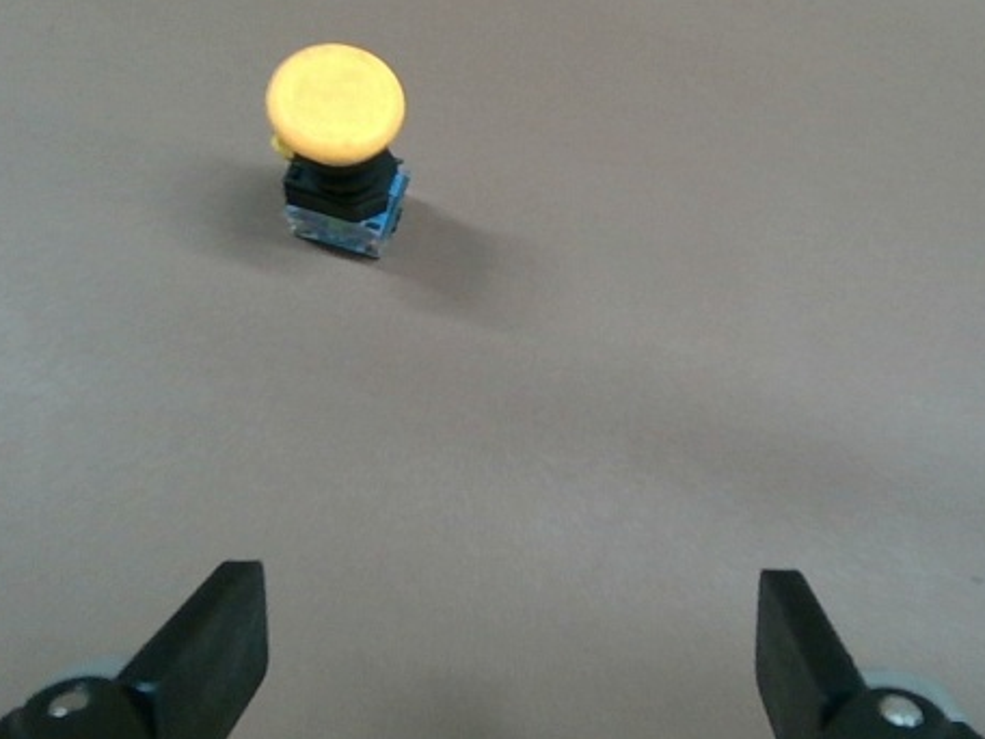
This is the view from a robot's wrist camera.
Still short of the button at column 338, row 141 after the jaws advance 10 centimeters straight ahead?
no
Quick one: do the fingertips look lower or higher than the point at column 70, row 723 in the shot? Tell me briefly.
The fingertips are higher in the shot.
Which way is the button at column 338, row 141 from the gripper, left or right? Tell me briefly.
Going by the photo, left.
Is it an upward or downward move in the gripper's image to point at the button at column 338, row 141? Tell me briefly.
The gripper should go up.
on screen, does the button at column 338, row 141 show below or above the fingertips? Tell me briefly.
The button at column 338, row 141 appears above the fingertips in the photo.
